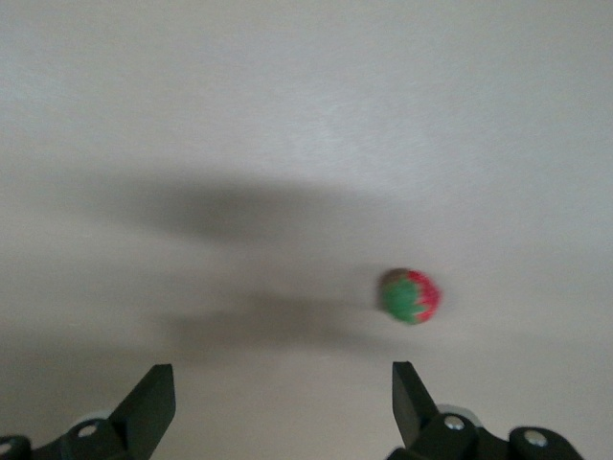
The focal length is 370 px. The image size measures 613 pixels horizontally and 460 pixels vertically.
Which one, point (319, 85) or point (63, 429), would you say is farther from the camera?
point (63, 429)

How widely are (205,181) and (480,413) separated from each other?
0.24 m

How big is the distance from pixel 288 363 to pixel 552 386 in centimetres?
18.1

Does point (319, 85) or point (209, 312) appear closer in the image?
point (319, 85)

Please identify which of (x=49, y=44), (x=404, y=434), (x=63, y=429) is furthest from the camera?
(x=63, y=429)

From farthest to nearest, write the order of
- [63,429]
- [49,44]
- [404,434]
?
[63,429] → [49,44] → [404,434]

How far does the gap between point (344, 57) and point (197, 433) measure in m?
0.26

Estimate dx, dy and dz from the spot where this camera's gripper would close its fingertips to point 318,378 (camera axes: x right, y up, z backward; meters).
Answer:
(0.017, -0.038, -0.083)

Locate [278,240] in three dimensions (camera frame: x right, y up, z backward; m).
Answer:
(-0.019, -0.005, -0.230)

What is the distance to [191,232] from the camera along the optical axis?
0.23m

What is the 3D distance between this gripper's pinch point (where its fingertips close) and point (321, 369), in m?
0.09

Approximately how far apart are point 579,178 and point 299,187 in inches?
6.85

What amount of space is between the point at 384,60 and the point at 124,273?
0.665ft

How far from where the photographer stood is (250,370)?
244 millimetres

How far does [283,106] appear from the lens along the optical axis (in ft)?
0.71

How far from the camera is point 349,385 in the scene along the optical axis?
24.8 cm

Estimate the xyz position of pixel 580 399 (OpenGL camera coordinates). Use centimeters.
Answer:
(18.8, -11.6, -25.4)

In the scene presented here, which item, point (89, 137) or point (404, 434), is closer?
point (404, 434)

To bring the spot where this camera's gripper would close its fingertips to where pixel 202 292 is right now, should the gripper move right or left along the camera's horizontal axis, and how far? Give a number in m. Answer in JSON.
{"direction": "left", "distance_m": 0.056}

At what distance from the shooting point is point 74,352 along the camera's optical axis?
239 mm

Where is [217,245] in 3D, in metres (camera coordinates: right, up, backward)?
(-0.056, -0.009, -0.229)

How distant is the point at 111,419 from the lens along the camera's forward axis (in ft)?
0.37

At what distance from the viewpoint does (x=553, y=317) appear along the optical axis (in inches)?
9.58

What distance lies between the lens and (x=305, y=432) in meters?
0.25

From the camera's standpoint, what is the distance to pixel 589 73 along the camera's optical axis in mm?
217

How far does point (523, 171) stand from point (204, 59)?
7.93 inches

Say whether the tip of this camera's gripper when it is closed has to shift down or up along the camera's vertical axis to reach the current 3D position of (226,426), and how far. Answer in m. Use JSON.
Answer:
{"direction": "down", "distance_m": 0.073}
